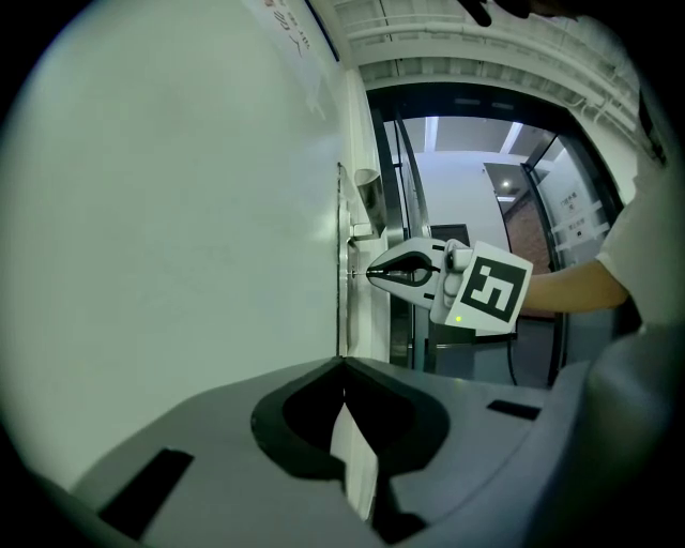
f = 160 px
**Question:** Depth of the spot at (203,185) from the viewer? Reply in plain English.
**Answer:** Roughly 0.061 metres from the viewpoint.

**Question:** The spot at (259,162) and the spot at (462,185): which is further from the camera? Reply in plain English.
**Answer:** The more distant is the spot at (462,185).

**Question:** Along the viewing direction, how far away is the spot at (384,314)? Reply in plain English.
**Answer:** 0.341 metres or so.

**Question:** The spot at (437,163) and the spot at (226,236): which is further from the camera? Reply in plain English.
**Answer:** the spot at (437,163)

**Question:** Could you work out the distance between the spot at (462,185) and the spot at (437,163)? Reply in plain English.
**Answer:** It comes to 0.820 metres.

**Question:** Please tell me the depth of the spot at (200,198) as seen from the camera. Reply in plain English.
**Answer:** Maybe 0.061 metres.

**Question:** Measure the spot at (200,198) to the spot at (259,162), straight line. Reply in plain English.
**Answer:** My estimate is 0.059 metres.

